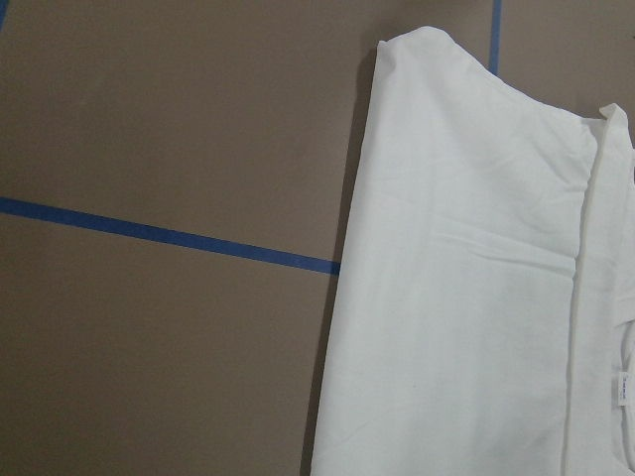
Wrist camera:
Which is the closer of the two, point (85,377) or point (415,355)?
point (85,377)

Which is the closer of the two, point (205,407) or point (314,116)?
point (205,407)

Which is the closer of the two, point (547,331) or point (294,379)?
point (294,379)

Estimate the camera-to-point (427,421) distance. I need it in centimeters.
35.8 cm

